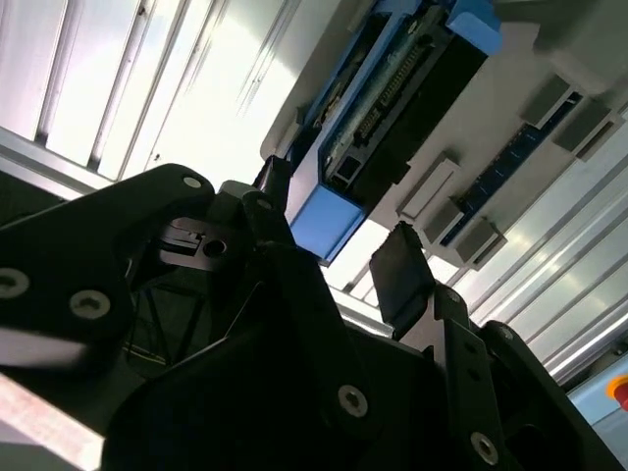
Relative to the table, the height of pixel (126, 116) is 0.0 centimeters.
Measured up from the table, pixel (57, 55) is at 0.0 centimeters.
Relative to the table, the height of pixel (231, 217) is 19.3 centimeters.
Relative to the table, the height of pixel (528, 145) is 2.9 centimeters.
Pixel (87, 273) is 23.7 centimeters above the table.
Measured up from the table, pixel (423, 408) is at 23.9 centimeters.
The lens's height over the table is 29.0 centimeters.
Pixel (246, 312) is 22.0 centimeters above the table.
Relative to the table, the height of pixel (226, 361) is 24.1 centimeters.
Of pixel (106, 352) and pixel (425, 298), pixel (425, 298) is lower.
